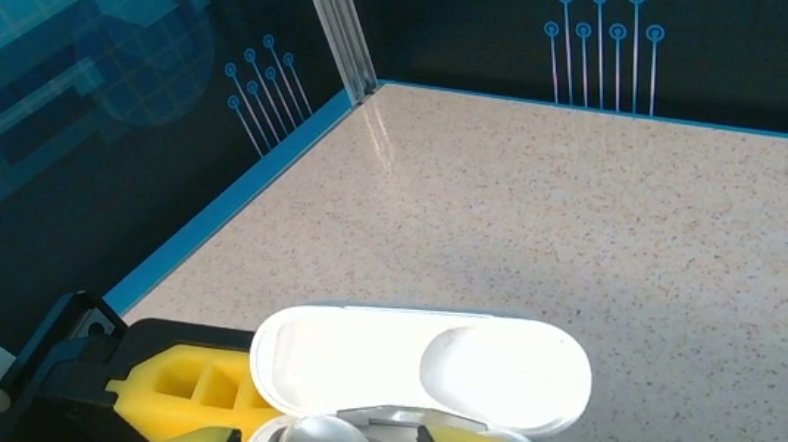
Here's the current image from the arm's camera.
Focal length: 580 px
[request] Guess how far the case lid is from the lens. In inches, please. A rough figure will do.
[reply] 4
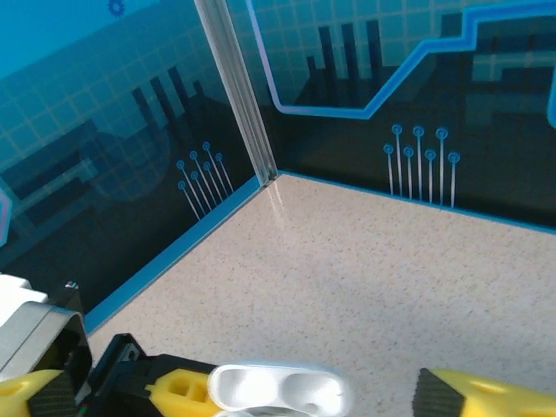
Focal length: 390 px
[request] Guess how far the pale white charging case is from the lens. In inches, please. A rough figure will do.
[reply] 6
